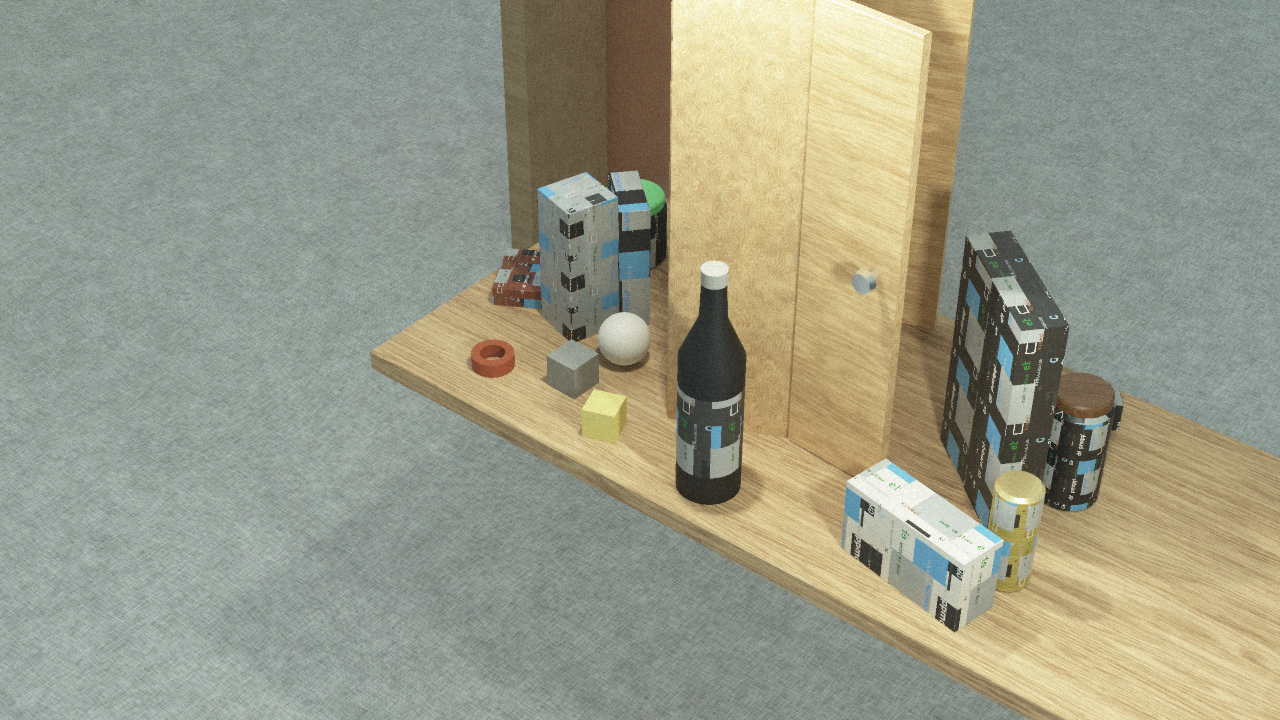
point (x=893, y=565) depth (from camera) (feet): 6.6
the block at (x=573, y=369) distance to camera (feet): 7.4
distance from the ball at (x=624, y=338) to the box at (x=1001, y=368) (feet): 1.7
